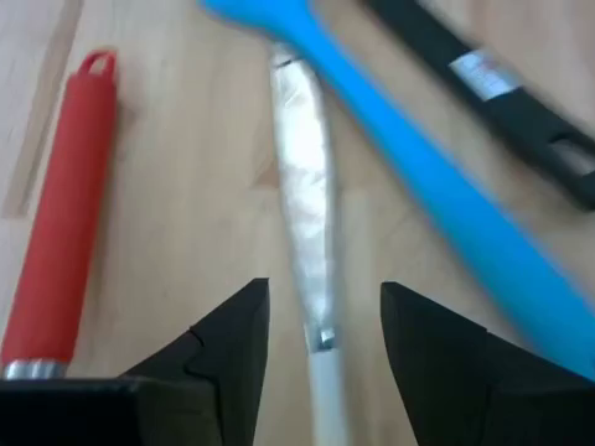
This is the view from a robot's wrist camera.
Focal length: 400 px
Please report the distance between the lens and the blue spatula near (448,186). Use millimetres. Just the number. 139
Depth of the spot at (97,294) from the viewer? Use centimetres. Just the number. 14.5
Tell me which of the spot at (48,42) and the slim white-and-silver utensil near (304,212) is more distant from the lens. spot at (48,42)
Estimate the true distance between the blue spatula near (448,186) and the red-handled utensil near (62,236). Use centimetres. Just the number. 13.3
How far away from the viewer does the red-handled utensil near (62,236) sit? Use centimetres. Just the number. 13.3
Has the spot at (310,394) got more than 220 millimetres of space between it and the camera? no
